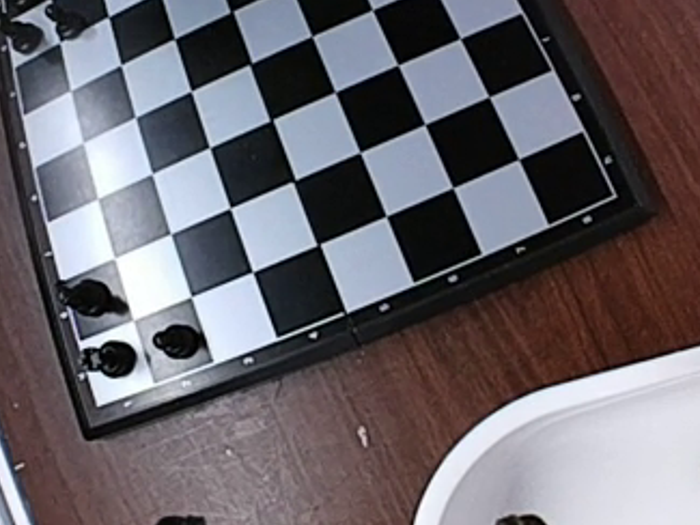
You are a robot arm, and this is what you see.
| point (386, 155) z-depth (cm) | 32 |
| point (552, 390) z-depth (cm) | 24 |
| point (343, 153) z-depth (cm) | 32 |
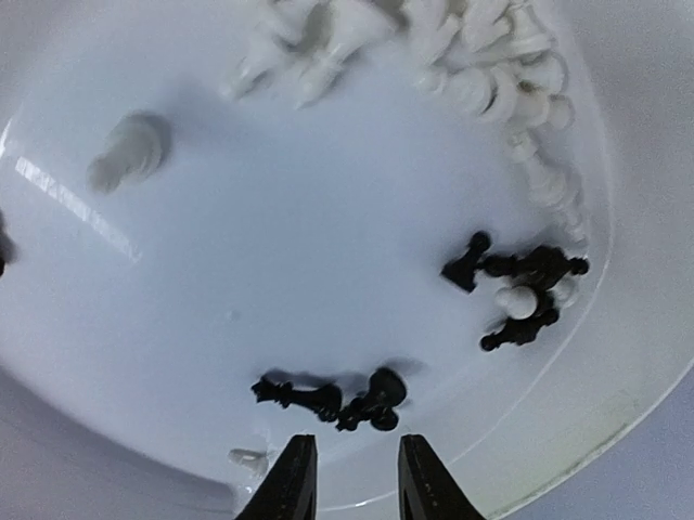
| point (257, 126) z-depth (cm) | 11 |
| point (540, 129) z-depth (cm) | 12 |
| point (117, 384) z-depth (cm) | 15 |
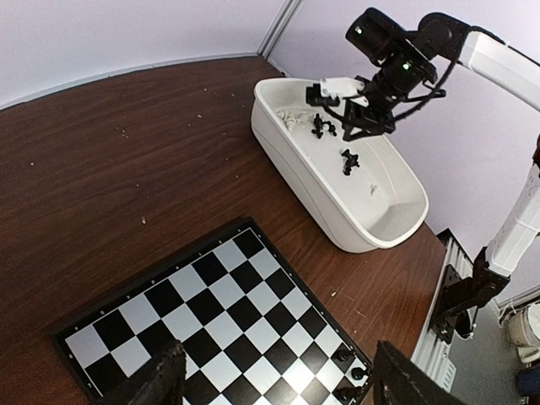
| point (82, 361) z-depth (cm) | 19 |
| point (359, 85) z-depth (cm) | 40 |
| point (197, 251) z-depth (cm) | 31 |
